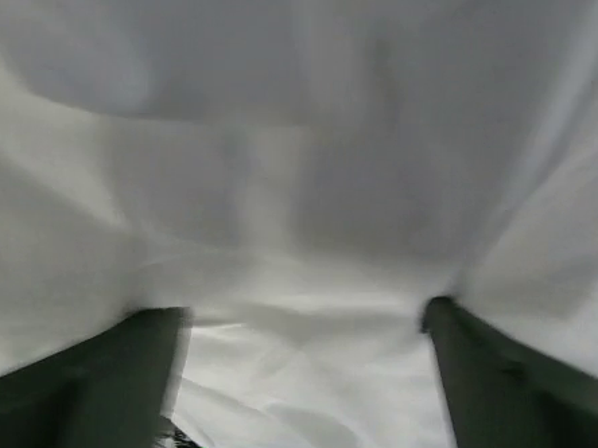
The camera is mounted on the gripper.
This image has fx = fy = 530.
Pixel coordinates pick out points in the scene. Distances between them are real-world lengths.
Between the spot at (115, 34) and the spot at (69, 241), the distance is 2.3 inches.
Along the optical axis, the spot at (49, 271) is offset behind the spot at (115, 34) by 1.8 inches.
Measured in 3D, the distance from the spot at (344, 187) to the spot at (49, 271) is 3.2 inches.
By my estimate, the spot at (173, 198) is 4.6 inches from the camera.
Relative to the camera, the spot at (344, 187) sits at a depth of 4.3 inches.
Comparing how far the spot at (469, 26) and the spot at (121, 218) are from the camera, the farther is the spot at (121, 218).
From the lens, the spot at (69, 241) is about 5.1 inches away.
